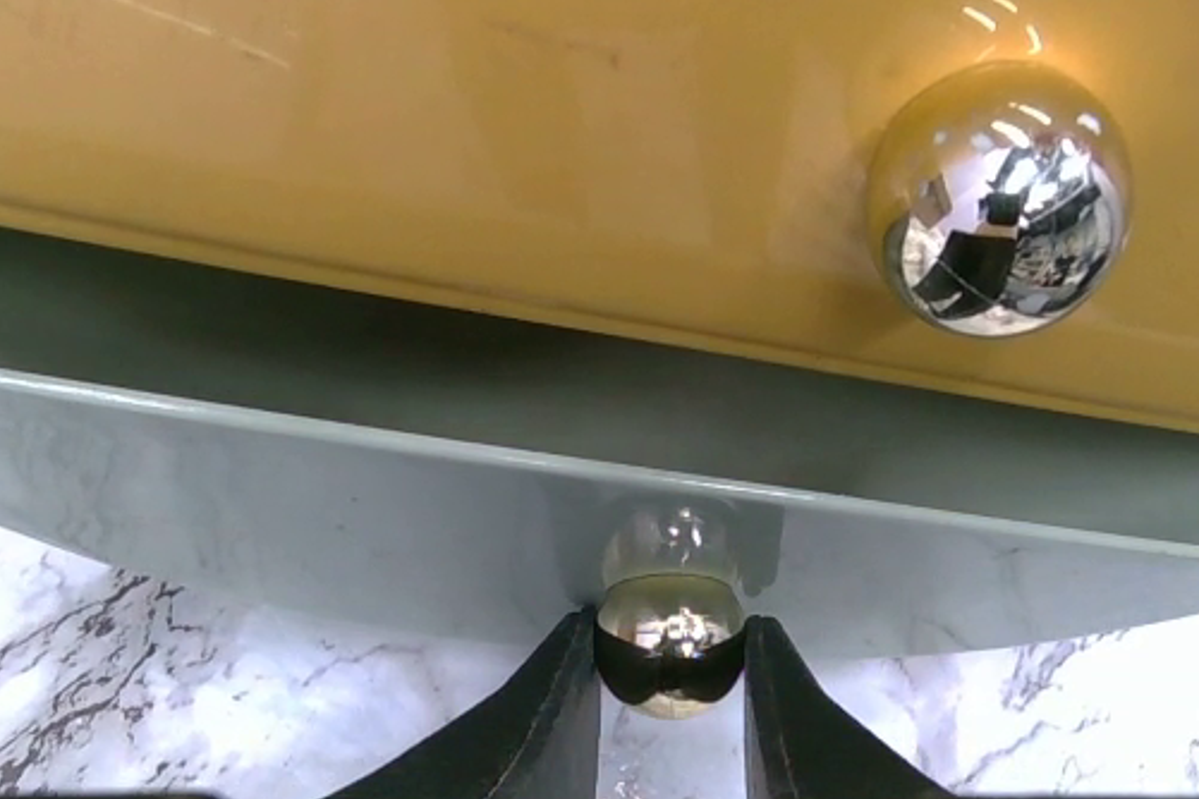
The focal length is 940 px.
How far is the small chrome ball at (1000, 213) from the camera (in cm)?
7.6
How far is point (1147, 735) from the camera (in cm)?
24.5
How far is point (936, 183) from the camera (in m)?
0.077
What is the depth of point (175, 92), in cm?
7.7
